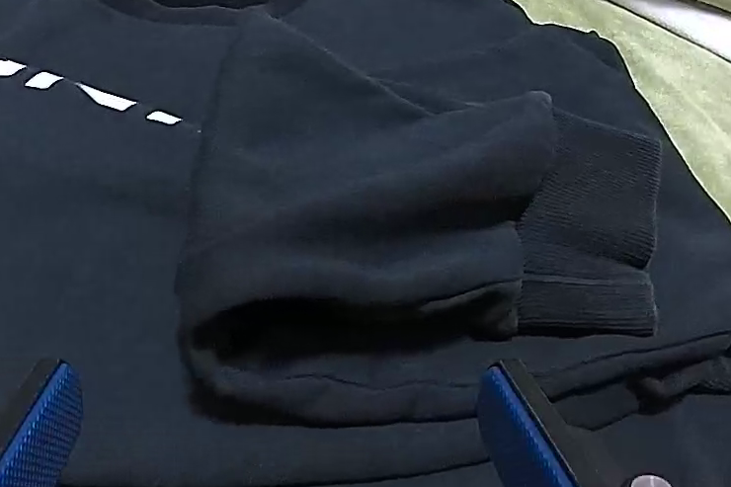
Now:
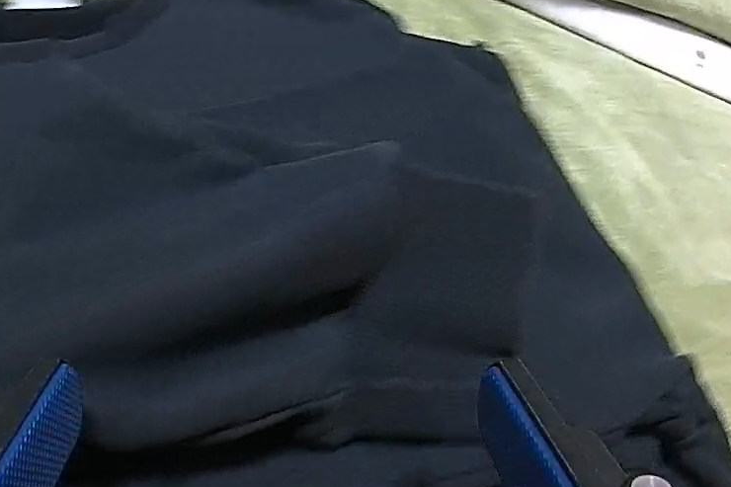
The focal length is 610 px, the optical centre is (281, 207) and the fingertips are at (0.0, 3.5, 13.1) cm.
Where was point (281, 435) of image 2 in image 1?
[464, 317]
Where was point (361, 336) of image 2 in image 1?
[528, 239]
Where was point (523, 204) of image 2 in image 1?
[650, 147]
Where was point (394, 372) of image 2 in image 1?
[553, 271]
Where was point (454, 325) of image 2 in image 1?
[599, 236]
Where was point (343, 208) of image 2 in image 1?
[518, 134]
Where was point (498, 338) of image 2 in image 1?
[631, 250]
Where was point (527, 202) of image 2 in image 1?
[653, 145]
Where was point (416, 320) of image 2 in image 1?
[568, 230]
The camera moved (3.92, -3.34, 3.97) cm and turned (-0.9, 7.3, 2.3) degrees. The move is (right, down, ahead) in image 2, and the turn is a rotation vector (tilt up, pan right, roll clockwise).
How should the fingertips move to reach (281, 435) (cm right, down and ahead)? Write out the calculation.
Same point in image 1: (464, 317)
Lens distortion: small
Without the rotation = (464, 317) rotated by (0.9, -7.3, -2.3) degrees = (386, 298)
Disparity in y = 298 - 435 = -137 px
Pixels from centre = 298 - 207 = 91 px
Depth = (focal length * move down - pixels from centre * move ahead) / disparity = (610 * (-3.34) - 91 * 3.97) / (-137) = (-2037.4 - 361.27) / (-137) = -2398.67 / (-137) = 17.5 cm
Right of the camera: about 0.0 cm
Down from the camera: about 6.9 cm
Offset = (right, down, depth) - fingertips = (0.0, 6.9, 17.5) - (0.0, 3.5, 13.1) = (0.0, 3.4, 4.4) cm
Between the fingers? no
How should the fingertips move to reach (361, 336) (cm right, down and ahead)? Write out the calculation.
Same point in image 1: (528, 239)
Lens distortion: significant, but it mostly cancels in the depth
Without the rotation = (528, 239) rotated by (0.9, -7.3, -2.3) degrees = (442, 220)
Disparity in y = 220 - 336 = -116 px
Pixels from centre = 220 - 207 = 13 px
Depth = (focal length * move down - pixels from centre * move ahead) / disparity = (610 * (-3.34) - 13 * 3.97) / (-116) = (-2037.4 - 51.61) / (-116) = -2089.01 / (-116) = 18.0 cm
Right of the camera = (x - centre x) * depth / focal length = (361 - 281) * 18.0 / 610 = 2.4 cm
Down from the camera = (y - centre y) * depth / focal length = (336 - 207) * 18.0 / 610 = 3.8 cm
Offset = (right, down, depth) - fingertips = (2.4, 3.8, 18.0) - (0.0, 3.5, 13.1) = (2.4, 0.3, 4.9) cm
Between the fingers? no
